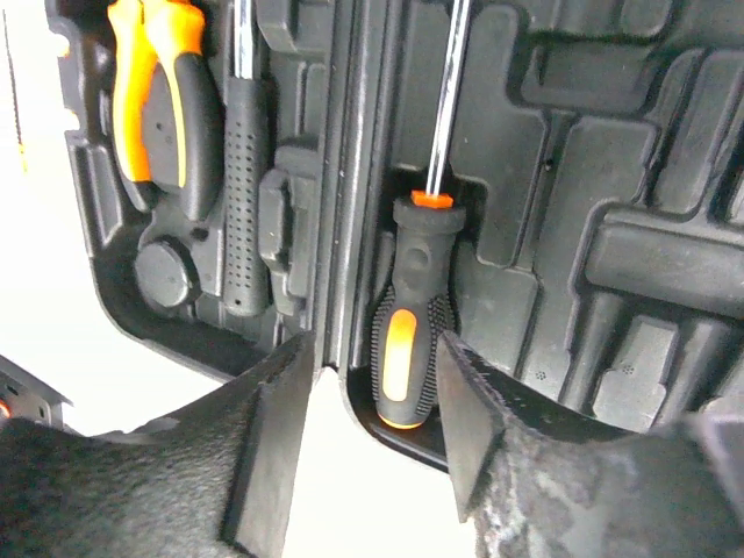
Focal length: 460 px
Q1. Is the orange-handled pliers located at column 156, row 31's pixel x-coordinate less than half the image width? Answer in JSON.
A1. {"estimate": "yes"}

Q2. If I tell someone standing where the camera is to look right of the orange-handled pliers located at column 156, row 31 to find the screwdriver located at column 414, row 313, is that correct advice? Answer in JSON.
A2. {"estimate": "yes"}

